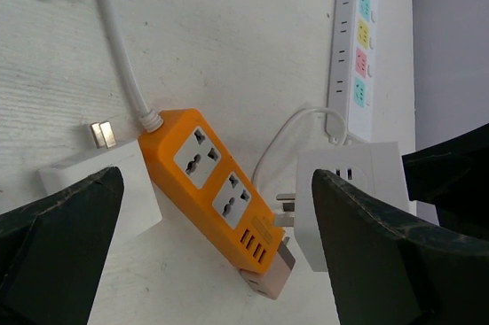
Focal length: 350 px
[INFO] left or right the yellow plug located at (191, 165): left
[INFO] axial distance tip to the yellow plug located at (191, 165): 6.2 centimeters
